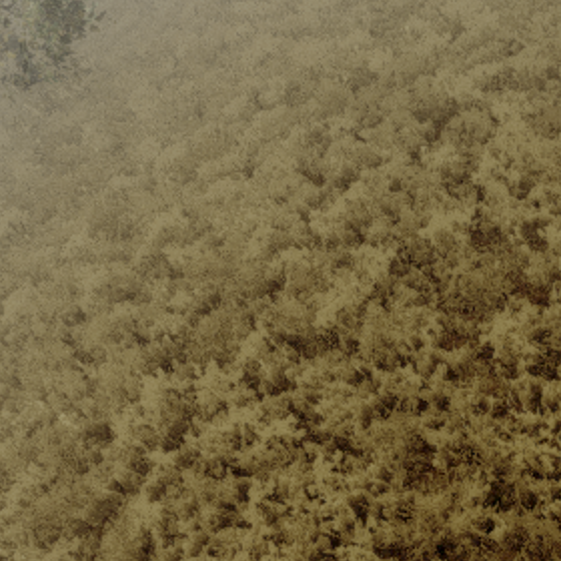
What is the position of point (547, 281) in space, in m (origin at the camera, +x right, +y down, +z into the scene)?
(2.91, 0.02, 6.67)

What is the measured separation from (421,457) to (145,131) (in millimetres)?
9270

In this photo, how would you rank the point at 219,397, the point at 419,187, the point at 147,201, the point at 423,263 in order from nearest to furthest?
the point at 219,397 → the point at 423,263 → the point at 419,187 → the point at 147,201

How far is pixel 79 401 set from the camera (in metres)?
8.24

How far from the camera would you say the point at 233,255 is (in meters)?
8.65

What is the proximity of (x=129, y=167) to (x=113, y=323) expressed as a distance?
4.32 m

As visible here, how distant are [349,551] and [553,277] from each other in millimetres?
3584

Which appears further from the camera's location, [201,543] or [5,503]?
[5,503]

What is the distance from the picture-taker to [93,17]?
49.3 ft

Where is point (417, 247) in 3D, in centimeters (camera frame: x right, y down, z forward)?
(169, -39, 766)

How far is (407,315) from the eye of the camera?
6.62 m

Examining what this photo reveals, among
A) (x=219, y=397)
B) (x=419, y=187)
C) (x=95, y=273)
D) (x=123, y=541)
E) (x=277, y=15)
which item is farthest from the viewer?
(x=277, y=15)

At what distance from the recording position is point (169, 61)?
15.0 metres

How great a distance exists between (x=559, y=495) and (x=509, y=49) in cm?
725

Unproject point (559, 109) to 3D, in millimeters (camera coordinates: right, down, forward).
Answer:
(3603, -2185, 7934)

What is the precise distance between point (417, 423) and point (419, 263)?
2405 millimetres

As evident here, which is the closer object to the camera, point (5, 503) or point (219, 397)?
point (219, 397)

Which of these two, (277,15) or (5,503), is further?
(277,15)

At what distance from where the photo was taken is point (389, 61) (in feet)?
34.5

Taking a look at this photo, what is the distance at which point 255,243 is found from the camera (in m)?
8.41

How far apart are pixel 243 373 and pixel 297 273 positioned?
135 centimetres

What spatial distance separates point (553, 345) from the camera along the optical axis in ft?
18.5

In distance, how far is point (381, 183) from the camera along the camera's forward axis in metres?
8.62
